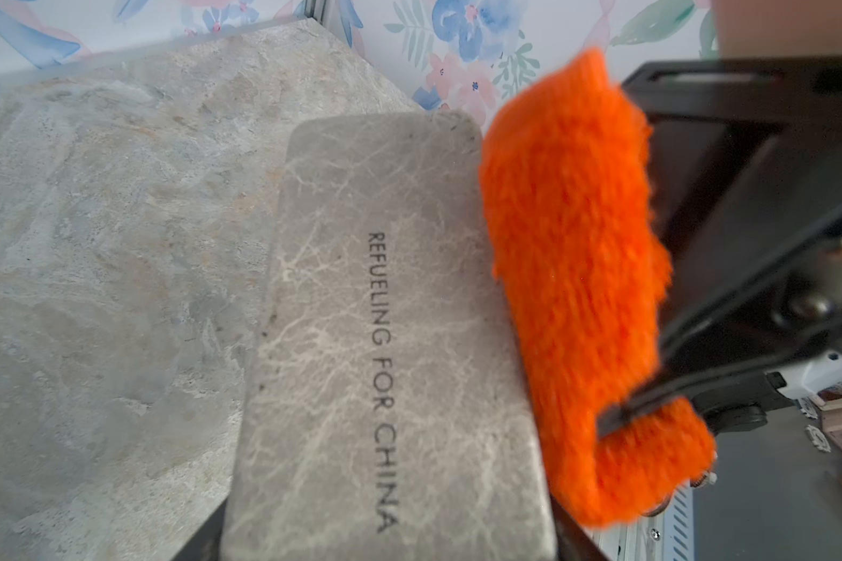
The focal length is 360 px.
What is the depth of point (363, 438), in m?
0.077
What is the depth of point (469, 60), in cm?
63.5
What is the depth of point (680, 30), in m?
0.477
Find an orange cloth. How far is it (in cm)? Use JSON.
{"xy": [581, 258], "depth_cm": 6.7}
